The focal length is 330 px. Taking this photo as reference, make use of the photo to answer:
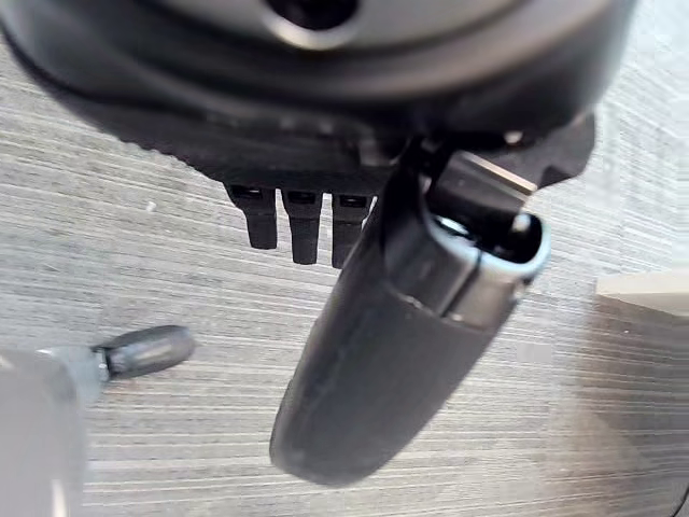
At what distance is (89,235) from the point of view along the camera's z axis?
51.8 cm

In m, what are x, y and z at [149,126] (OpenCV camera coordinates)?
(-0.035, -0.024, 0.054)

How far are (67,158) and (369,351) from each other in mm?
678

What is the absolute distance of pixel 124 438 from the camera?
51.9 centimetres

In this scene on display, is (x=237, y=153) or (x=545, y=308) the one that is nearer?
(x=237, y=153)

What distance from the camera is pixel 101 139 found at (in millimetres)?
534

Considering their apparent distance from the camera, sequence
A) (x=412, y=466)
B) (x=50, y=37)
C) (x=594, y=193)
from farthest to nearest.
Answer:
(x=594, y=193)
(x=412, y=466)
(x=50, y=37)

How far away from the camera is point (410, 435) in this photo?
73mm

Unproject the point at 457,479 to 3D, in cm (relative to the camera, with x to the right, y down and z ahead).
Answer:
(20.7, 44.1, 68.9)

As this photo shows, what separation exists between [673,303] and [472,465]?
0.680 m

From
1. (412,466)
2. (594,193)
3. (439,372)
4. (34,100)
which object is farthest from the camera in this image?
(594,193)

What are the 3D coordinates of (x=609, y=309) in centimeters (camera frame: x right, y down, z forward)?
(68.4, 10.5, 88.8)

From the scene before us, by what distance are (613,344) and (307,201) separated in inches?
41.87

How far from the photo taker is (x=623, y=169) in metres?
0.959

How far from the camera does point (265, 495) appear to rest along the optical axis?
574 mm

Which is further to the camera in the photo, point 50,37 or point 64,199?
point 64,199

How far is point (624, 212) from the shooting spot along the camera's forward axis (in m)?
0.944

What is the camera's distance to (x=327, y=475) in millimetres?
88

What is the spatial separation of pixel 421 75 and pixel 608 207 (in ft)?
3.710

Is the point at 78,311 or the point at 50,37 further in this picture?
the point at 78,311

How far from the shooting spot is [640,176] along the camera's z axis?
985 mm

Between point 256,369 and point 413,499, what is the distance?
41.3cm

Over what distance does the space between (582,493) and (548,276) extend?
1.794ft
